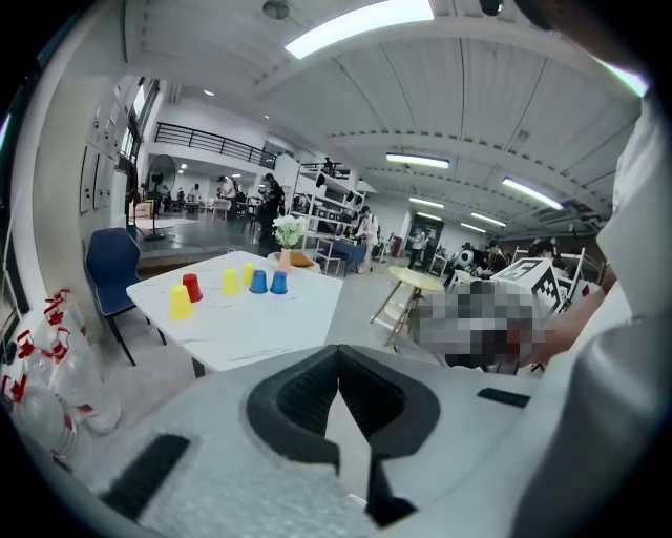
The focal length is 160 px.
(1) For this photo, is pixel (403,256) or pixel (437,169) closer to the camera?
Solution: Pixel (437,169)
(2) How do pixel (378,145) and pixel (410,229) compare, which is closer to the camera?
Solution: Pixel (378,145)
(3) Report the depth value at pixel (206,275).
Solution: About 0.57 m
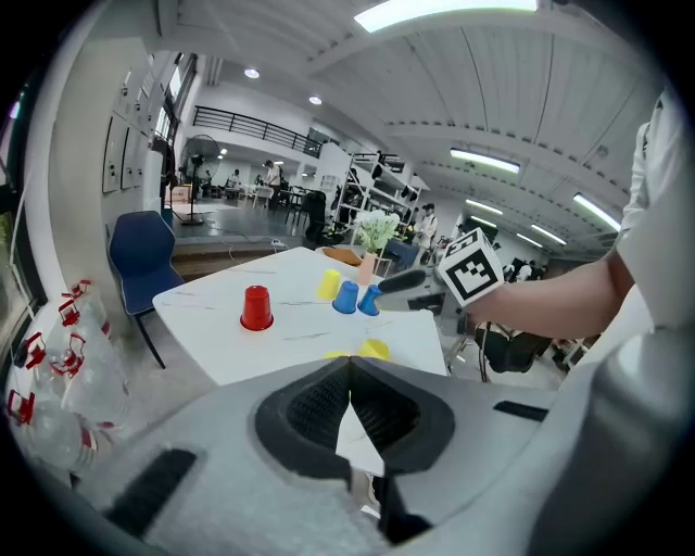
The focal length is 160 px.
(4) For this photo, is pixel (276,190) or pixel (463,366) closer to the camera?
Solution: Pixel (463,366)
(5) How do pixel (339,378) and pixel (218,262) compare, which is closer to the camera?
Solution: Pixel (339,378)
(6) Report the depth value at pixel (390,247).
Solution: About 2.93 m
